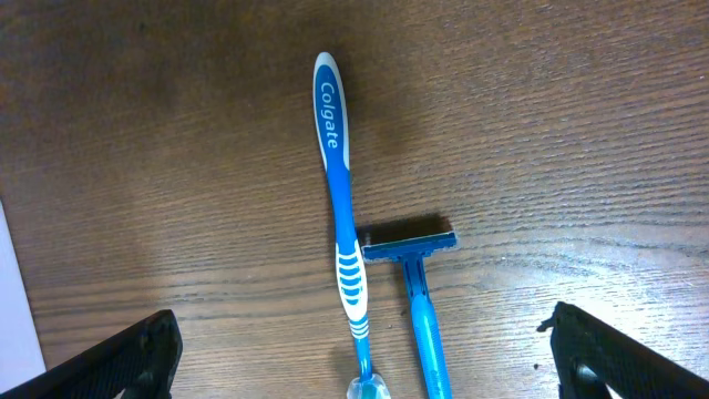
> At what distance from the camera does point (168,116) appear, in inches? Reply in plain English.
Approximately 6.6 in.
> I'd like to know the distance between point (168,116) and point (258,43). Give it in inches. Reply in plain English.
approx 2.2 in
> how far point (418,185) from point (619,247)
Give it in inches. Reply in plain English.
My estimate is 3.5 in.
> distance from camera to point (418,185), in inches? Reply in plain English.
Maybe 6.2 in.
